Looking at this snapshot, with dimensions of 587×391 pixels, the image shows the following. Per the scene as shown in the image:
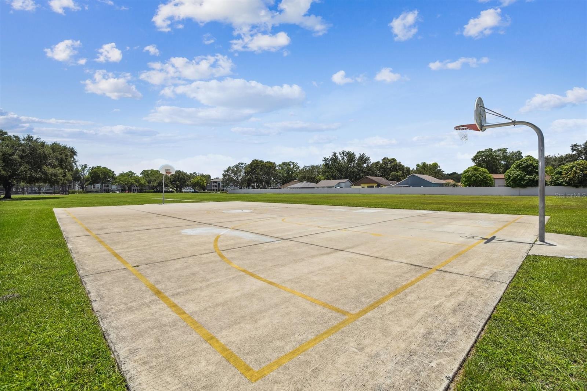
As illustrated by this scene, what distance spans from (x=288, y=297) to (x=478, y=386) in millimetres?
2414

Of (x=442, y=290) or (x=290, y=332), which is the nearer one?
(x=290, y=332)

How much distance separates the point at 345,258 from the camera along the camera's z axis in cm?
625

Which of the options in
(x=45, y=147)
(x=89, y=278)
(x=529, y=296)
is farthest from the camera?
(x=45, y=147)

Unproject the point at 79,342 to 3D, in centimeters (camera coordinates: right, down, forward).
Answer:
(-222, 153, 296)

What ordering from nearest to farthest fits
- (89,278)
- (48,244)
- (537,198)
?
(89,278)
(48,244)
(537,198)

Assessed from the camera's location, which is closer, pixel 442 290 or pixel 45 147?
pixel 442 290

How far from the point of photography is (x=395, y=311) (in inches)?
147

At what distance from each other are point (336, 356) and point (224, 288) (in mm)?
2348

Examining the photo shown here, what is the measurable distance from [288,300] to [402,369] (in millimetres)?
1818

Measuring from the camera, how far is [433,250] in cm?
707

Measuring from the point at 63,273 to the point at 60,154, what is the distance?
55.3 meters

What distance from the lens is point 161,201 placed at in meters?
31.7

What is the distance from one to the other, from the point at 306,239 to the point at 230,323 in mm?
5034

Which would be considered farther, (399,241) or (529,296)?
(399,241)

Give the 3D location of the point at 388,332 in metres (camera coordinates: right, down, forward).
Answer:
(1.07, 1.54, 3.22)

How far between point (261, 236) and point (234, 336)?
5699 millimetres

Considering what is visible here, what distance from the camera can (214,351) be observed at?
9.36 feet

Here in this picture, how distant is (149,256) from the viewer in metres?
6.56

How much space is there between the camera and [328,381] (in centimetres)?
243

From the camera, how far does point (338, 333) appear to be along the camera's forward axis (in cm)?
320

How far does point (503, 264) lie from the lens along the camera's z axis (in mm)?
5827

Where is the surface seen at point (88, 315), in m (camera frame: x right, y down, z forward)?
(-2.56, 1.50, 3.58)
